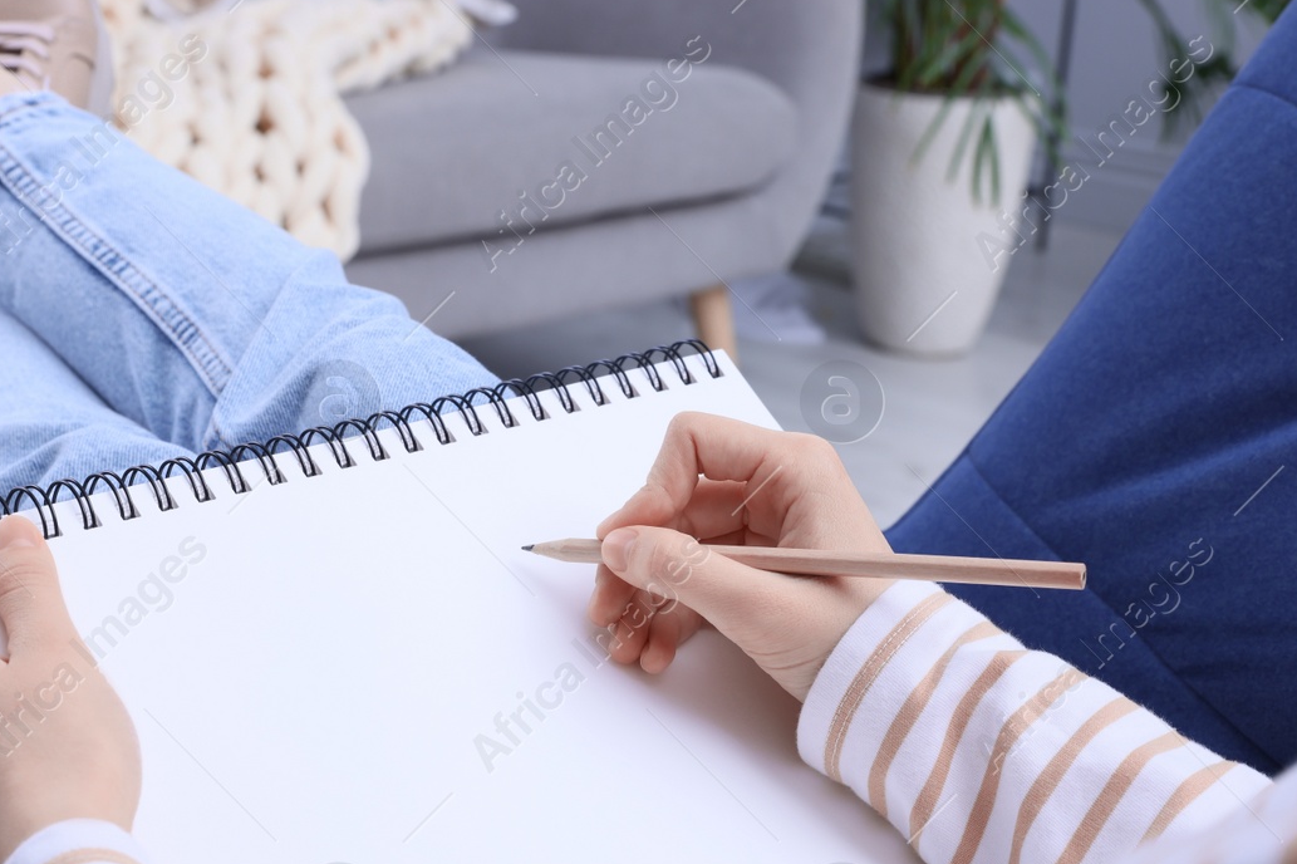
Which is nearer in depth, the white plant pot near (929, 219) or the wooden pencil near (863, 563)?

wooden pencil

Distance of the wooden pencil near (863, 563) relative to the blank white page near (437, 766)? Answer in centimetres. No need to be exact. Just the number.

15

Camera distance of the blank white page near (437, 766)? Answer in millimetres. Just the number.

553

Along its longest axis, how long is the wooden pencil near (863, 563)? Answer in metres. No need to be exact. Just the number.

0.18

